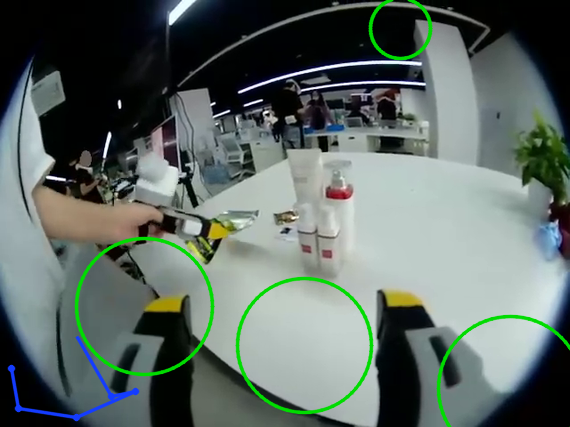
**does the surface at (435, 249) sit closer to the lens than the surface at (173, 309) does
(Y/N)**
N

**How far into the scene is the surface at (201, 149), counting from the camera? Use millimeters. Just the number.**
4060

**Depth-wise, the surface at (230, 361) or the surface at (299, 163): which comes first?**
surface at (230, 361)

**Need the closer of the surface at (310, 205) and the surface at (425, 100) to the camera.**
surface at (310, 205)

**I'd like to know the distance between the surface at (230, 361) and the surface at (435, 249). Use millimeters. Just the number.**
384

